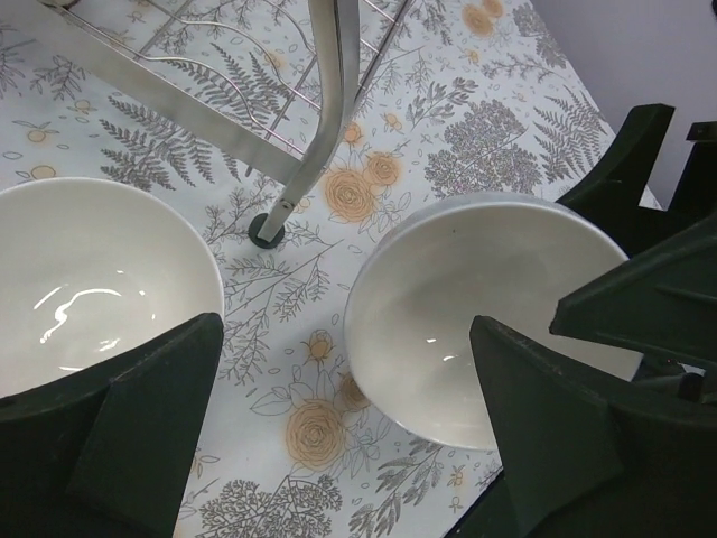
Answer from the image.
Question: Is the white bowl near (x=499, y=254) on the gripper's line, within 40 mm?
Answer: No.

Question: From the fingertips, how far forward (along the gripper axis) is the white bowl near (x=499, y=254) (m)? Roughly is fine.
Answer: 0.04 m ahead.

